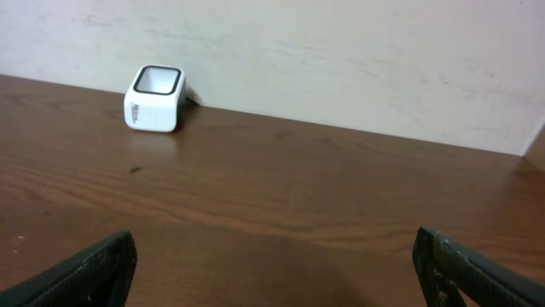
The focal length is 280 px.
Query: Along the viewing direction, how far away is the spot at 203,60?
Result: 56.3 centimeters
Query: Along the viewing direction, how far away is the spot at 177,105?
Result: 47.7 centimeters
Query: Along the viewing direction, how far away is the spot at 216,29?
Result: 53.2 centimeters
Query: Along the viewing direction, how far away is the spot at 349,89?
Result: 56.1 centimeters
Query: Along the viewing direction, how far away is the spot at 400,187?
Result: 43.7 centimeters
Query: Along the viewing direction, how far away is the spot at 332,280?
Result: 27.7 centimeters
